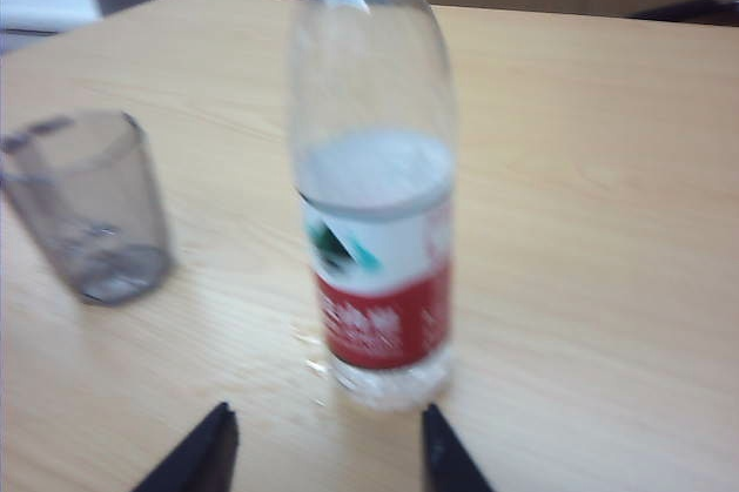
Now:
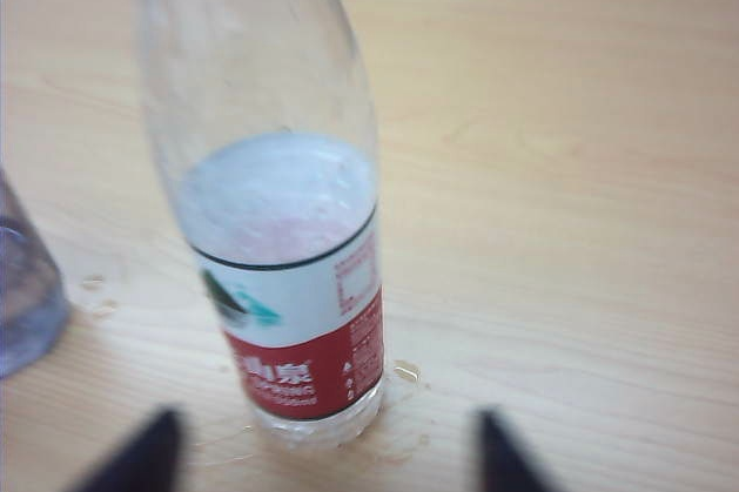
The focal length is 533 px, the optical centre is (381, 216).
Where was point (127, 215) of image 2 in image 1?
[228, 202]
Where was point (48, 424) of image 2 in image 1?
[137, 345]
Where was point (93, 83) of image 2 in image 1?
[222, 104]
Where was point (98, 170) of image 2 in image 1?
[212, 168]
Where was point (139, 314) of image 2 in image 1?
[221, 275]
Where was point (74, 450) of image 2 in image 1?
[152, 366]
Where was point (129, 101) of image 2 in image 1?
[247, 119]
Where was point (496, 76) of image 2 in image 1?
[573, 117]
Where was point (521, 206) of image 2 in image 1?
[572, 228]
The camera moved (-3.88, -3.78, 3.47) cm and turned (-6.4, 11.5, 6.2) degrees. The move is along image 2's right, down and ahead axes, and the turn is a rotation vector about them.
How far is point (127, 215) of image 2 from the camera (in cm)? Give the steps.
In image 1: (228, 202)
Lens distortion: small
Without the rotation = (228, 202) rotated by (6.4, -11.5, -6.2) degrees = (98, 163)
Disparity in y = 163 - 215 = -52 px
Pixels from centre = 163 - 216 = -53 px
Depth = (focal length * move down - pixels from centre * move ahead) / disparity = (533 * (-3.78) - (-53) * 3.47) / (-52) = (-2014.74 - (-183.91)) / (-52) = -1830.83 / (-52) = 35.2 cm
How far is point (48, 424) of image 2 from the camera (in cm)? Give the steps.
In image 1: (137, 345)
Lens distortion: small
Without the rotation = (137, 345) rotated by (6.4, -11.5, -6.2) degrees = (16, 329)
Disparity in y = 329 - 424 = -95 px
Pixels from centre = 329 - 216 = 113 px
Depth = (focal length * move down - pixels from centre * move ahead) / disparity = (533 * (-3.78) - 113 * 3.47) / (-95) = (-2014.74 - 392.11) / (-95) = -2406.85 / (-95) = 25.3 cm
